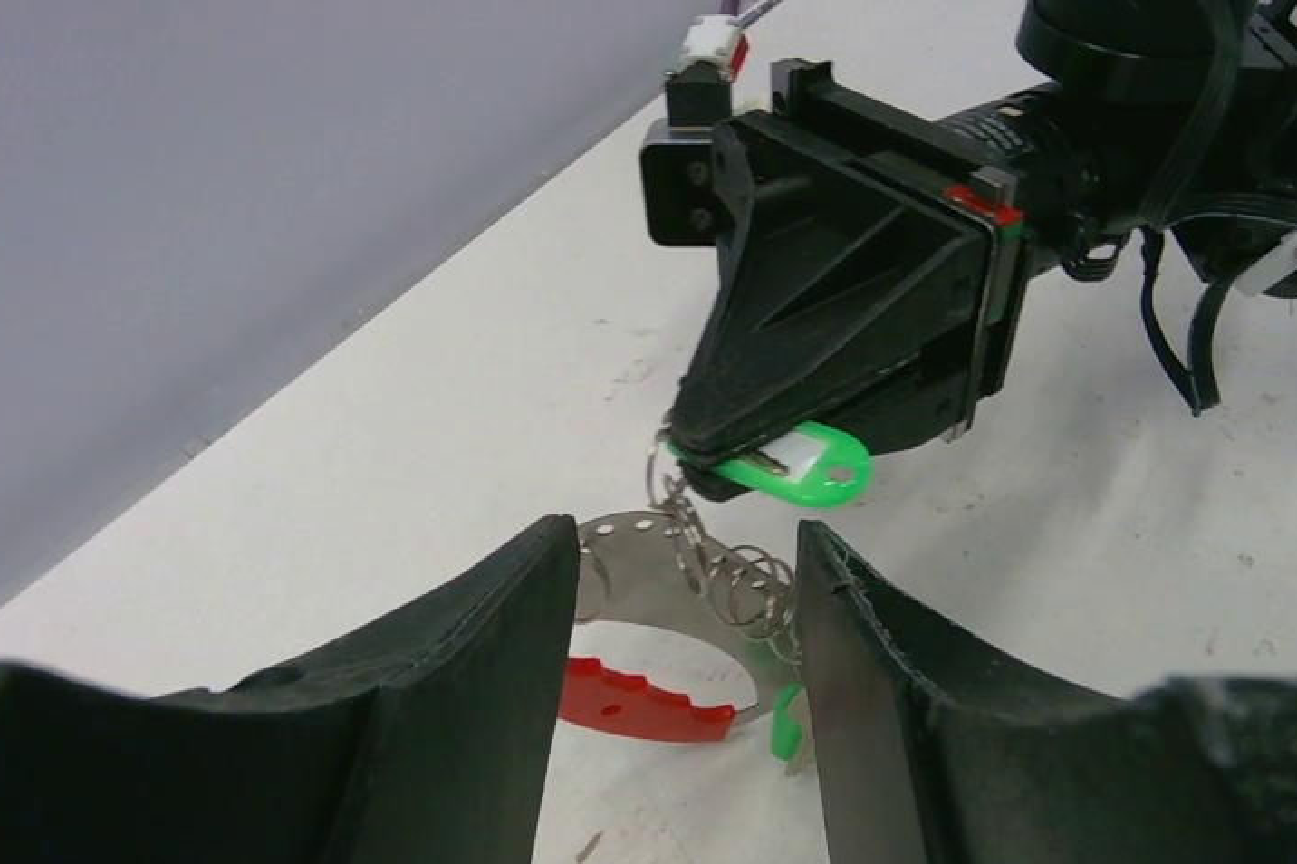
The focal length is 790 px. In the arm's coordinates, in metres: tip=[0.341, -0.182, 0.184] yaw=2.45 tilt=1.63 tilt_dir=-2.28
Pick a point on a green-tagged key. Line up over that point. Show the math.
Green-tagged key: at (808, 470)
Going straight down, the gripper lands at: (787, 822)
Gap right in the image ≈ 0.024 m
Gap up in the image ≈ 0.018 m
Image right, in the arm's axes = (cos(yaw), sin(yaw)) = (cos(2.45), sin(2.45)) = (-0.770, 0.638)
Image up, in the arm's axes = (-sin(yaw), cos(yaw)) = (-0.638, -0.770)
Move = gap right × image right + gap up × image up = 0.024 × (-0.770, 0.638) + 0.018 × (-0.638, -0.770) = (-0.030, 0.001) m
New position = tip + move = (0.341, -0.182) + (-0.030, 0.001) = (0.311, -0.181) m
Length of the move = √((-0.030)² + 0.001²) = 0.030 m
Lined up already (within 0.02 m)? 0.030 ≥ 0.02, so no
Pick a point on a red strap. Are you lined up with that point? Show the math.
Red strap: at (616, 705)
Going straight down, the gripper lands at: (787, 822)
Gap right in the image ≈ -0.047 m
Gap up in the image ≈ 0.021 m
Image right, in the arm's axes = (cos(yaw), sin(yaw)) = (cos(2.45), sin(2.45)) = (-0.770, 0.638)
Image up, in the arm's axes = (-sin(yaw), cos(yaw)) = (-0.638, -0.770)
Move = gap right × image right + gap up × image up = -0.047 × (-0.770, 0.638) + 0.021 × (-0.638, -0.770) = (0.023, -0.046) m
New position = tip + move = (0.341, -0.182) + (0.023, -0.046) = (0.364, -0.228) m
Length of the move = √(0.023² + (-0.046)²) = 0.051 m
Lined up (within 0.02 m)? 0.051 ≥ 0.02, so no
